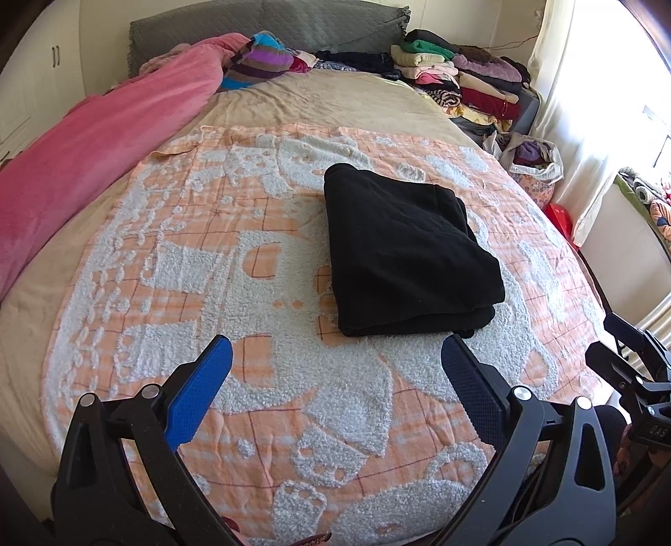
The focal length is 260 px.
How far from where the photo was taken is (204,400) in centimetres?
7.8

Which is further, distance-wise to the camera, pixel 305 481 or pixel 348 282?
pixel 348 282

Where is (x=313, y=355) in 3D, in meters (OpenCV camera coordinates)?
(-0.021, 0.084, 0.241)

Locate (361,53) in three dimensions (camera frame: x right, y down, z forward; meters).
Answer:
(0.183, -1.499, 1.338)

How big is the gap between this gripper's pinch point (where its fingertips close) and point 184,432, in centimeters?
8.7

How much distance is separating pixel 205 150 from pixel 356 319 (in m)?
0.482

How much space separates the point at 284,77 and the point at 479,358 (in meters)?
1.395

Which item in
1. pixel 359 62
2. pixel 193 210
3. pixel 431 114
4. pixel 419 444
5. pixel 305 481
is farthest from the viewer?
pixel 359 62

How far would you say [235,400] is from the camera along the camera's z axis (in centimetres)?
19.9

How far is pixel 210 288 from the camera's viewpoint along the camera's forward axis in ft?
0.894

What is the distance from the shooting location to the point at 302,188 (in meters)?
0.409

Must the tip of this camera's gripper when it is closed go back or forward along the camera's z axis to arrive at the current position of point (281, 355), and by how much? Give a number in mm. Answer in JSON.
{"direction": "forward", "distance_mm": 105}

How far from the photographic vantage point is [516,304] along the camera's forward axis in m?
0.300

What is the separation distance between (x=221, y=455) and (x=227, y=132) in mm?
624

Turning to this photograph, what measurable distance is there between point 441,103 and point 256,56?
43.64 inches

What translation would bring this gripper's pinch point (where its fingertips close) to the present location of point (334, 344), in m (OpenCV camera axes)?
(0.000, 0.042, 0.121)

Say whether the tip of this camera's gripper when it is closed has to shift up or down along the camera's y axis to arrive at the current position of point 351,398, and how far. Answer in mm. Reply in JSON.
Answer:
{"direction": "down", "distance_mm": 85}

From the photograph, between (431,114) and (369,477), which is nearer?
(369,477)

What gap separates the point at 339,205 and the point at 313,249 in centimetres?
6.5

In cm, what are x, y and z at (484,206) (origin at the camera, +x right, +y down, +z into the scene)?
(31.0, -12.8, 46.1)

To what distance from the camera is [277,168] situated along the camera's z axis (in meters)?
0.442

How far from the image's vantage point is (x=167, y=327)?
23.4 cm

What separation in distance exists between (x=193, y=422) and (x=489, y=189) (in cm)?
66.1

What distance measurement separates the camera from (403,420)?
20.7 centimetres

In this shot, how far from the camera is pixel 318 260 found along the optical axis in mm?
318

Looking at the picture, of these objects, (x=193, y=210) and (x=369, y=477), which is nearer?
(x=369, y=477)

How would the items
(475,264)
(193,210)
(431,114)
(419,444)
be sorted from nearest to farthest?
(419,444)
(475,264)
(193,210)
(431,114)
